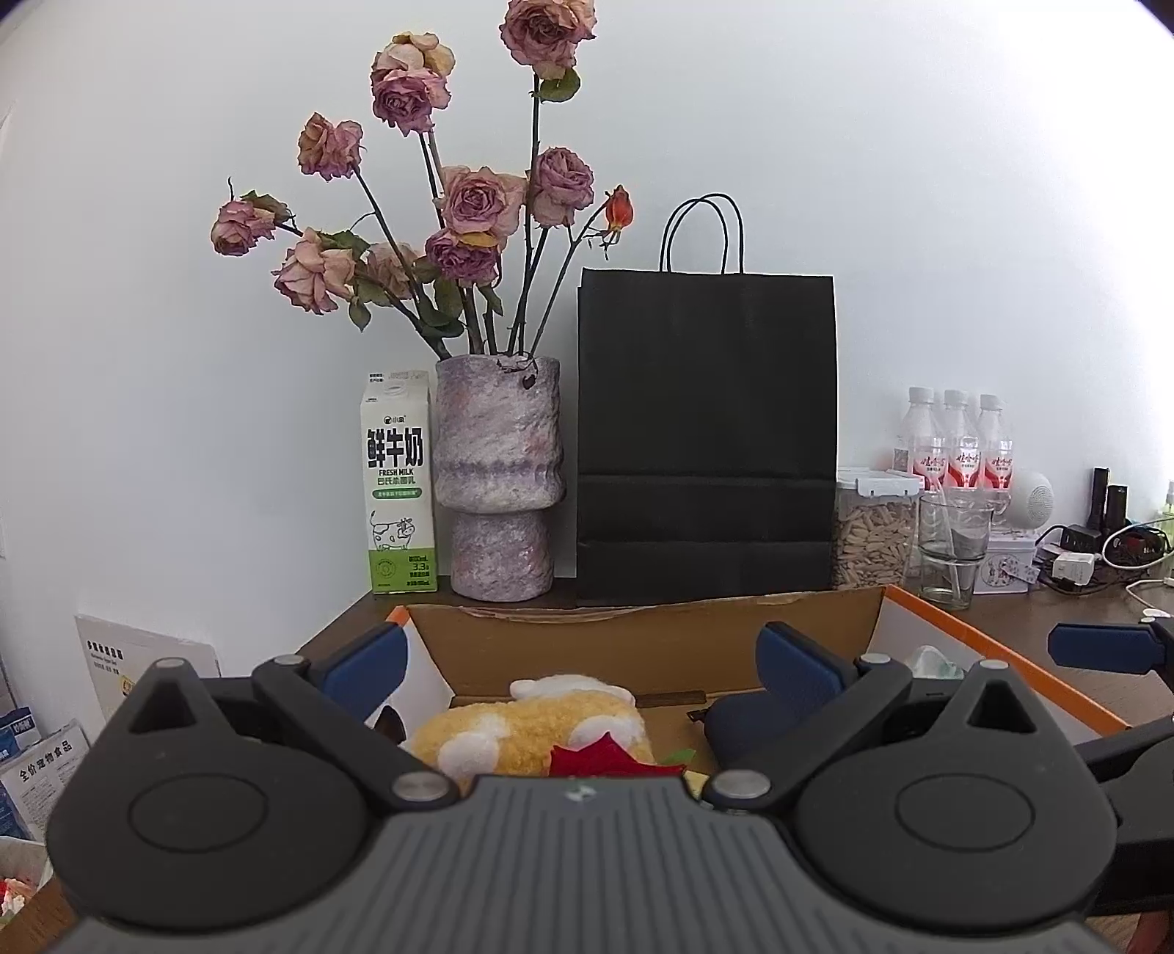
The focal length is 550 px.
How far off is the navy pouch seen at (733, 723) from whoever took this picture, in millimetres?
~261 mm
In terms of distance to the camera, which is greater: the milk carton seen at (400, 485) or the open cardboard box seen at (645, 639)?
the milk carton
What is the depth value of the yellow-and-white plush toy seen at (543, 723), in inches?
~7.9 in
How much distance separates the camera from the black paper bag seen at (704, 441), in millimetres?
~506 mm
